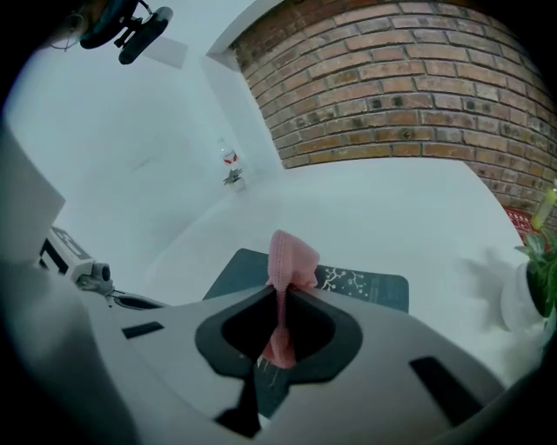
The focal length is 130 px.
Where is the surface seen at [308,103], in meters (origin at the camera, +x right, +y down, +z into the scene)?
(0.114, -0.484, 0.428)

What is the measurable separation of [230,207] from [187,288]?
0.891 feet

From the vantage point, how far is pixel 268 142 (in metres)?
0.63

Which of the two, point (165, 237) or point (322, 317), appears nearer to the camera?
point (322, 317)

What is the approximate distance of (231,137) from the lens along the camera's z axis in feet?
1.63

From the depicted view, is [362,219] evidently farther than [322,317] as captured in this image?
Yes

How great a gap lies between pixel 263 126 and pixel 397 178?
0.64 metres

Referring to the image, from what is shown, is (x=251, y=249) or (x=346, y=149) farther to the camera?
(x=346, y=149)

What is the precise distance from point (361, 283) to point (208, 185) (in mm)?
617

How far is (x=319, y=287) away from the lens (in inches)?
4.32

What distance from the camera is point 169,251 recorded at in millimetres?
349

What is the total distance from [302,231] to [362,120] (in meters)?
0.51

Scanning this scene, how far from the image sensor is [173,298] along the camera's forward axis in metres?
0.18

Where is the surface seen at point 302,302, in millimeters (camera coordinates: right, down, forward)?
(15, 54, 79)

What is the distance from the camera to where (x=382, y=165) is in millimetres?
257

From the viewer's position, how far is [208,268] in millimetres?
213

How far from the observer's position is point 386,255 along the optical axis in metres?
0.12

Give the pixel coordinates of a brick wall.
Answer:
[392,78]
